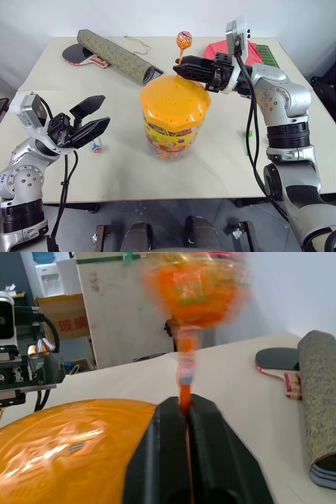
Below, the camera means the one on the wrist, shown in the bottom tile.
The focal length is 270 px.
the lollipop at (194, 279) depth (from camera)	10.0 centimeters
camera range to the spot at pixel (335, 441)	31.2 centimeters
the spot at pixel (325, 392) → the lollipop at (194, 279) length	38.1 centimeters
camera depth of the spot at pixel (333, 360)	46.8 centimeters
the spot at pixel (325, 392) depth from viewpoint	39.9 centimeters
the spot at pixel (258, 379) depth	57.4 centimeters
